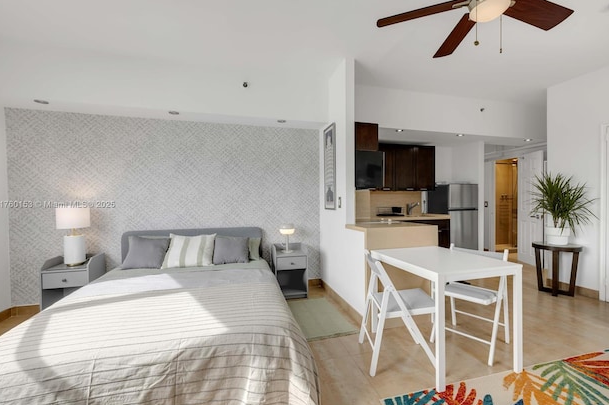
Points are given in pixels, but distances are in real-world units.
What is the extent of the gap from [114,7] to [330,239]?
3.12 metres

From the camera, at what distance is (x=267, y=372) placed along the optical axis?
1489 mm

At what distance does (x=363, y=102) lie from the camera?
3.81 m

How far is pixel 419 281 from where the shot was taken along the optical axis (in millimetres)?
2747

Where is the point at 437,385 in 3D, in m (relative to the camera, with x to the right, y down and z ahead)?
(0.86, 1.18, 1.72)

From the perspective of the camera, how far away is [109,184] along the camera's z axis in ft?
10.9

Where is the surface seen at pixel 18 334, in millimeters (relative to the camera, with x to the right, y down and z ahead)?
(-1597, 738, 1518)

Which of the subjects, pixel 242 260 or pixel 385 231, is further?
pixel 242 260

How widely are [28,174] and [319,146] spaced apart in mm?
3501

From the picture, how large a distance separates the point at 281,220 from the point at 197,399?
101 inches

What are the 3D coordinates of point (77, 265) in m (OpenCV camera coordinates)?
(-2.49, 0.69, 2.98)

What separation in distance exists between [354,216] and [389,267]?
701 mm

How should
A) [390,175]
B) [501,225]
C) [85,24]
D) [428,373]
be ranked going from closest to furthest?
[428,373] → [85,24] → [390,175] → [501,225]

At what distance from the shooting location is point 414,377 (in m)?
1.89

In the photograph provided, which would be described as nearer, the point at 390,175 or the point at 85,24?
the point at 85,24

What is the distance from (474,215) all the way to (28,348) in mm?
5866

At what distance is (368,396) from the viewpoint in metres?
1.72

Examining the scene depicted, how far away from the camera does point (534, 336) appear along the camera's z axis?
242 cm

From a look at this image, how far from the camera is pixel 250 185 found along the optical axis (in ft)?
12.3

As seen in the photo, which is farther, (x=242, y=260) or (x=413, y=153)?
(x=413, y=153)

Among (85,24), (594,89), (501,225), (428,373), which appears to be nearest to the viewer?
(428,373)

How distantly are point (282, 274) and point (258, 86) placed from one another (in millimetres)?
2538

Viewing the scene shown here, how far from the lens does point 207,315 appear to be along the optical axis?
172 cm
